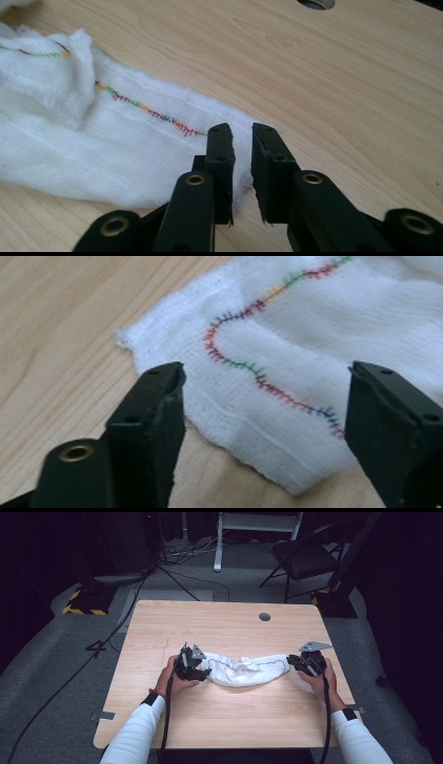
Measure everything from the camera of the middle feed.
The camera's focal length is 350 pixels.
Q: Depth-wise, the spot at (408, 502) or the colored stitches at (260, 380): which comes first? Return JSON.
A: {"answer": "spot at (408, 502)"}
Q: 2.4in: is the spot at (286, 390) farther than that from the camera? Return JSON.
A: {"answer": true}
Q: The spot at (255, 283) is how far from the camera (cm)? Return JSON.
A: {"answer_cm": 15.8}
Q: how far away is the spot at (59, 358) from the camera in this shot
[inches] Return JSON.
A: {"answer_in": 6.2}
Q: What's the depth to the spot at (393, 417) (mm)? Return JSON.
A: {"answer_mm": 76}
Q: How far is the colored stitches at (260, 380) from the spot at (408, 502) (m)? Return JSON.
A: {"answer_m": 0.076}
